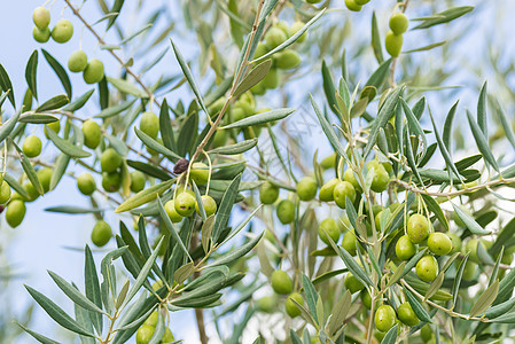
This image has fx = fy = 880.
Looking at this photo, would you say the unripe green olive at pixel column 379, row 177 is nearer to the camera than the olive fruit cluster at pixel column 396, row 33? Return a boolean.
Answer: True
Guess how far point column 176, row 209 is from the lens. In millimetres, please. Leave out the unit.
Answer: 587
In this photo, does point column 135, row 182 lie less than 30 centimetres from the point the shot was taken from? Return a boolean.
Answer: False
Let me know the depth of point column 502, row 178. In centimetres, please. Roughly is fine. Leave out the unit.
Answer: 57
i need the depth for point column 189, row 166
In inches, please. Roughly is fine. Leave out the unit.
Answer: 24
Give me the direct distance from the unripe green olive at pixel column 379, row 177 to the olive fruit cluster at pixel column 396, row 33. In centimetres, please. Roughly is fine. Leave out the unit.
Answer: 15
